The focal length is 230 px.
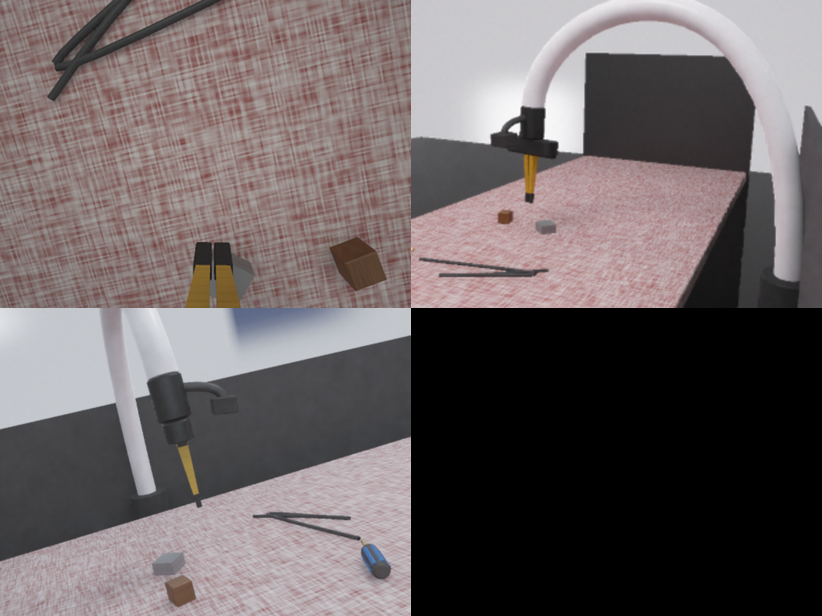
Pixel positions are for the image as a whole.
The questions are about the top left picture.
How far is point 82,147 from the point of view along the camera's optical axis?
0.20m

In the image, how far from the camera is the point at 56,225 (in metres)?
0.21

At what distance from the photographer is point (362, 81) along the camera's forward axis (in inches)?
7.50

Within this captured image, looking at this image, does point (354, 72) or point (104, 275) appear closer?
point (354, 72)

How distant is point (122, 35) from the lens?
0.19 m

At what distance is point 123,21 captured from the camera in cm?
19.0

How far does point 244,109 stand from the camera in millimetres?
195

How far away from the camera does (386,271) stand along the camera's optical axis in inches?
8.17

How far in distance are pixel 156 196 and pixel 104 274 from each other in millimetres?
90

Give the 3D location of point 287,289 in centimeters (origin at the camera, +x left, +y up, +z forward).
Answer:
(-7.5, -12.3, 21.2)

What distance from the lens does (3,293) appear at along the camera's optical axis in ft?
0.72

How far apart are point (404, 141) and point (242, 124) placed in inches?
5.34

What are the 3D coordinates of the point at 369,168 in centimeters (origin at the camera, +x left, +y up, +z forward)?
(-13.9, -1.2, 19.8)

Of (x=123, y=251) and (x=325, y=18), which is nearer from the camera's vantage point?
(x=325, y=18)

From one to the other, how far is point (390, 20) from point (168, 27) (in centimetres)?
17.6

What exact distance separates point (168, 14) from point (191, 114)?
3.21 inches
